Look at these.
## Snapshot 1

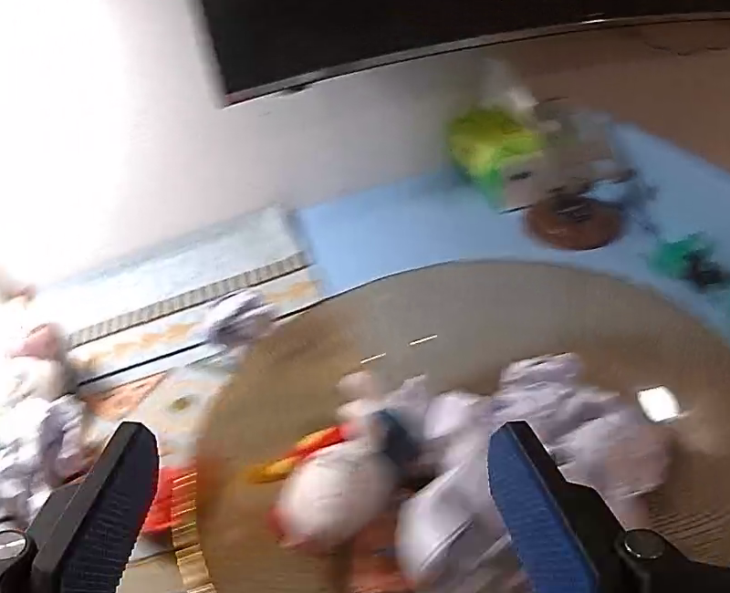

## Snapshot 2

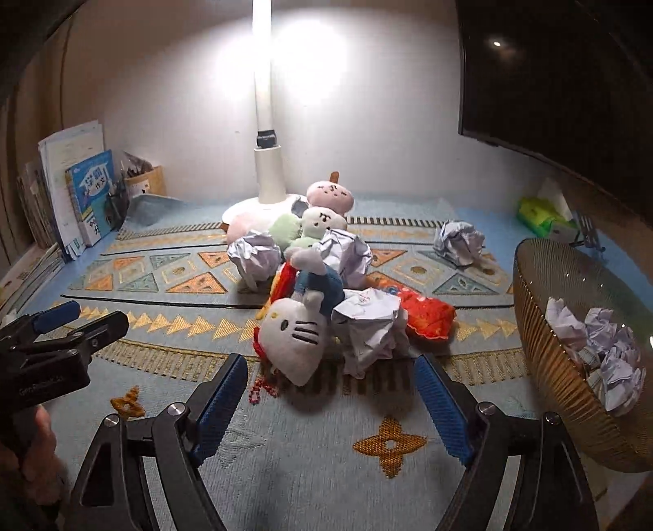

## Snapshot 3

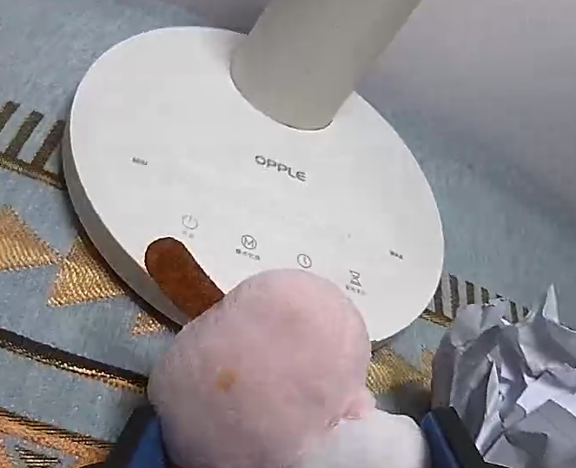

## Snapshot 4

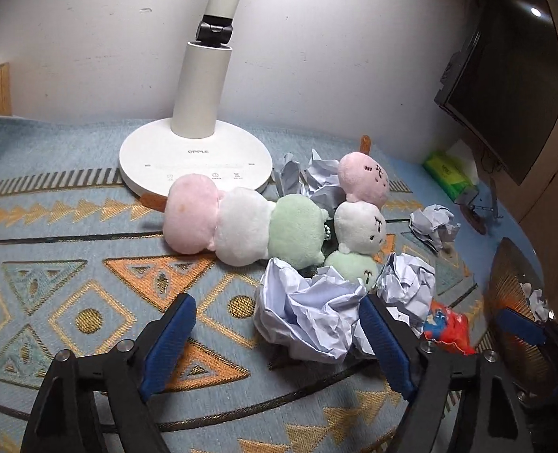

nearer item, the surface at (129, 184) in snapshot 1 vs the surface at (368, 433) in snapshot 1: the surface at (368, 433) in snapshot 1
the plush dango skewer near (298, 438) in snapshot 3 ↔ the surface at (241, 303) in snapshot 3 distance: 3 centimeters
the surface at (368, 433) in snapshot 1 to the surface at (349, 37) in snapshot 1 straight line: 32 centimeters
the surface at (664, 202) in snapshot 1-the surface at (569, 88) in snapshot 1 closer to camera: the surface at (664, 202) in snapshot 1
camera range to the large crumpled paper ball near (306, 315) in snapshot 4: 10 centimeters
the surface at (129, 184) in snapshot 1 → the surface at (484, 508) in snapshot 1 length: 47 centimeters
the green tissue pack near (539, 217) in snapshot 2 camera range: 36 centimeters
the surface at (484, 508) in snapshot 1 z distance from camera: 21 centimeters
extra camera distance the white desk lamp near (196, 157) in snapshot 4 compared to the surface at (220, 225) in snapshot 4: 6 centimeters
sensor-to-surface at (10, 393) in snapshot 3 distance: 12 centimeters
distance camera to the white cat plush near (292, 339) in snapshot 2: 15 centimeters
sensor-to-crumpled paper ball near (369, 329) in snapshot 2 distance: 14 centimeters
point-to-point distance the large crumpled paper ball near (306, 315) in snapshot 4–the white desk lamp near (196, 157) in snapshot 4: 18 centimeters
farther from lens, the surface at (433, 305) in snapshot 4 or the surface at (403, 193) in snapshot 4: the surface at (403, 193) in snapshot 4
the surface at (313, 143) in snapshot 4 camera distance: 35 centimeters
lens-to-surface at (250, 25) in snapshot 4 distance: 21 centimeters
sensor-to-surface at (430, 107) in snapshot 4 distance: 39 centimeters
